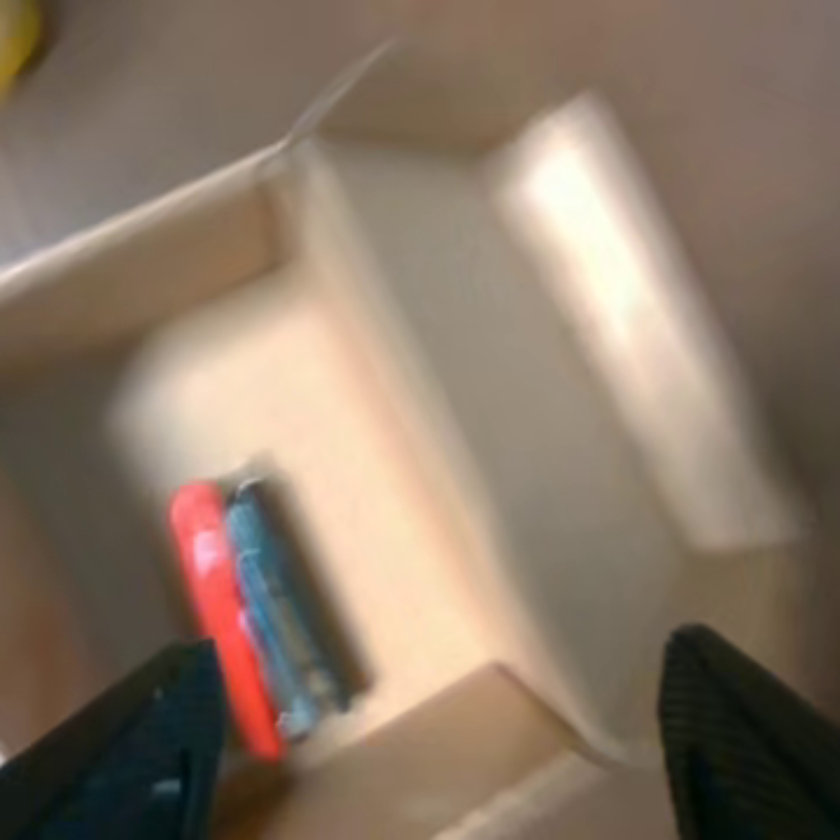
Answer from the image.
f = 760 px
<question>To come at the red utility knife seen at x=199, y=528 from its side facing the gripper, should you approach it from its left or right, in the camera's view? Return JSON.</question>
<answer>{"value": "right"}</answer>
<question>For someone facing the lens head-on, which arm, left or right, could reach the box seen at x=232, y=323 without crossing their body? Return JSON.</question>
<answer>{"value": "right"}</answer>
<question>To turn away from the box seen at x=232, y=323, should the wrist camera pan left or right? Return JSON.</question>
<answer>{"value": "right"}</answer>
